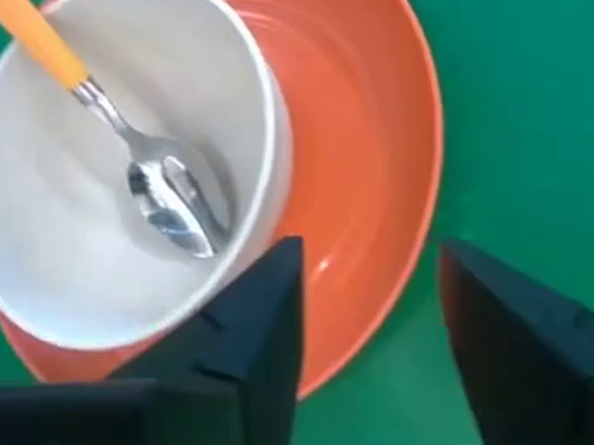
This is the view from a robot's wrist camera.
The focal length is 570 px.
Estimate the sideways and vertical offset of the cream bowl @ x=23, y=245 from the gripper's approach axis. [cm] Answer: left 14.8; down 6.4
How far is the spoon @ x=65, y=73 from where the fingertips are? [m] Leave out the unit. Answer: 0.190
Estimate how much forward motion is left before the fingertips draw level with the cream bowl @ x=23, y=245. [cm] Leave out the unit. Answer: 12.5
